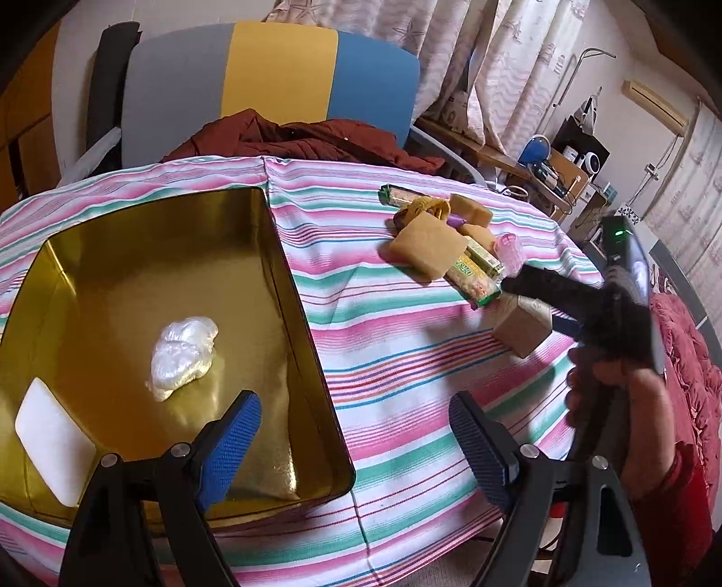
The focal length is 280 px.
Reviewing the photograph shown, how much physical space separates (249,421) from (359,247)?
23.5cm

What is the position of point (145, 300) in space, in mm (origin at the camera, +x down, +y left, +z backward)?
(-12, 185, -193)

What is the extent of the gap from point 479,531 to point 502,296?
26.0cm

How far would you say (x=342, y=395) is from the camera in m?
0.19

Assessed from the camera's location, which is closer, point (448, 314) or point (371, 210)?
point (448, 314)

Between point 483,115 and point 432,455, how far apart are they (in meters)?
1.51

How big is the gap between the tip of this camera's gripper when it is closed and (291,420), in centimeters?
6.9

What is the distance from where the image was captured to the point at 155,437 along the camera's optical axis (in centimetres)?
13.6

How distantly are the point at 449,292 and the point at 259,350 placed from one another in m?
0.21

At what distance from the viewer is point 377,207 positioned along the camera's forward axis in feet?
1.24

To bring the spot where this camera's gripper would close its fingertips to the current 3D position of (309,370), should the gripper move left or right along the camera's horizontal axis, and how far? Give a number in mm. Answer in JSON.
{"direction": "left", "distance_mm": 27}

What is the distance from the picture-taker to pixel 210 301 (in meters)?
0.21

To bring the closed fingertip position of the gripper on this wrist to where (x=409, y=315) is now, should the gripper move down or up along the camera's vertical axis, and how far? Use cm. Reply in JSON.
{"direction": "up", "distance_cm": 3.4}

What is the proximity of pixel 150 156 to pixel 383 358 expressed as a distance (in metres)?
0.98

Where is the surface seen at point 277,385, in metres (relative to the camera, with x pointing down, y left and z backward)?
(0.050, 0.055, -0.186)

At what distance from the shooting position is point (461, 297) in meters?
0.30

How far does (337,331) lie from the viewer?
22.9 centimetres

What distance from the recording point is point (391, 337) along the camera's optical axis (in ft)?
0.77

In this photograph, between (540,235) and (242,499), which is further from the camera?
(540,235)

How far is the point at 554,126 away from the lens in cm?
137.3

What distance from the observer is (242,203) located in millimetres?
248

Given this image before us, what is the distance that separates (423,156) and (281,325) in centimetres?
105.6

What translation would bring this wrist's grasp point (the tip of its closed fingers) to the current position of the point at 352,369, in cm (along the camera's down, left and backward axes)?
(0.6, 0.2, -7.8)

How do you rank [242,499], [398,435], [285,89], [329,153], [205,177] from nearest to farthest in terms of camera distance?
1. [242,499]
2. [398,435]
3. [205,177]
4. [329,153]
5. [285,89]

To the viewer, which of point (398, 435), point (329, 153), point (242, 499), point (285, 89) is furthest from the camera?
point (285, 89)

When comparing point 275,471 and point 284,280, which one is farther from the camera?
point 284,280

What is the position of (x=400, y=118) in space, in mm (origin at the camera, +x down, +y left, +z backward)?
(-785, -182, -897)
